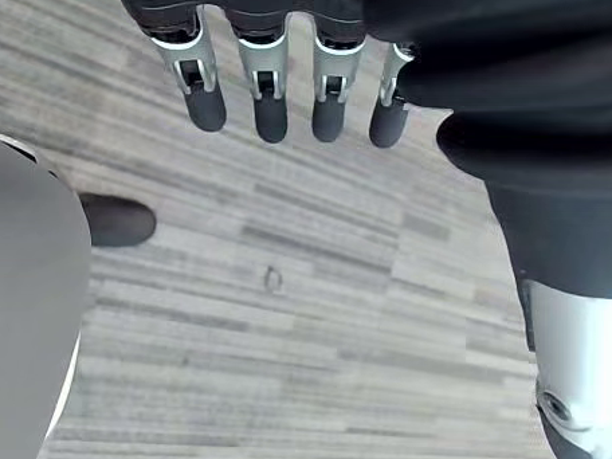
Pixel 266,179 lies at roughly 62.0 cm from the camera.
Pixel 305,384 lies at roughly 65.0 cm from the camera.
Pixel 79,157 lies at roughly 51.1 cm from the camera.
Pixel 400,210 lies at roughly 73.2 cm from the camera.
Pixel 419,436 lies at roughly 74.8 cm from the camera.
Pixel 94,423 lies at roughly 52.0 cm from the camera.
